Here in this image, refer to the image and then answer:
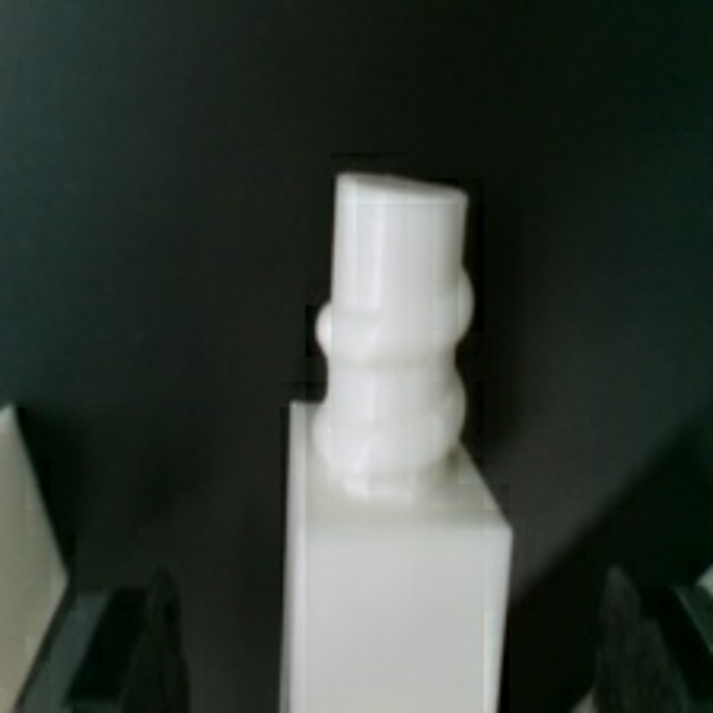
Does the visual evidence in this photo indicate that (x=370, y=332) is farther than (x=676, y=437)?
No

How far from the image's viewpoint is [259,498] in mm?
95

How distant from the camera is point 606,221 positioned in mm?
99

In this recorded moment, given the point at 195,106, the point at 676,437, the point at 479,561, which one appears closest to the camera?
the point at 479,561

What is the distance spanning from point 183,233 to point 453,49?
0.05 meters

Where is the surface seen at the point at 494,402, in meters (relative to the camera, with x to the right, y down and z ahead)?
(0.027, 0.006, 0.100)

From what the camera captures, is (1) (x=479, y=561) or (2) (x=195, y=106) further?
(2) (x=195, y=106)

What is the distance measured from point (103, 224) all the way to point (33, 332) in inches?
0.62

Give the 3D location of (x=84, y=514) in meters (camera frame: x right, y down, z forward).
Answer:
(-0.049, 0.016, 0.090)

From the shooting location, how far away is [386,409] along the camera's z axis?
0.07 meters

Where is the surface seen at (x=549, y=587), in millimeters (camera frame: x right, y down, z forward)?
(40, 29, 109)

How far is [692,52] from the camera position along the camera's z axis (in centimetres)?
9.7

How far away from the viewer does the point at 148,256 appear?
86 mm

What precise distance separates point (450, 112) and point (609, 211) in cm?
3.5

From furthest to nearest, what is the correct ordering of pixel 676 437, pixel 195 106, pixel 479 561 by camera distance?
pixel 676 437, pixel 195 106, pixel 479 561

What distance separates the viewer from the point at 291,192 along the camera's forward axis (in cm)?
8.8

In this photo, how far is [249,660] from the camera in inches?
3.92

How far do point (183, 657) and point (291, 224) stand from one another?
50mm

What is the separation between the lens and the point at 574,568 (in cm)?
10.9

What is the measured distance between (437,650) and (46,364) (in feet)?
0.23

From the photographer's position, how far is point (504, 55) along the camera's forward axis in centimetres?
9.1

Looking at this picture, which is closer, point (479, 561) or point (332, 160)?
point (479, 561)

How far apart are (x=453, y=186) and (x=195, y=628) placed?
6.8 cm
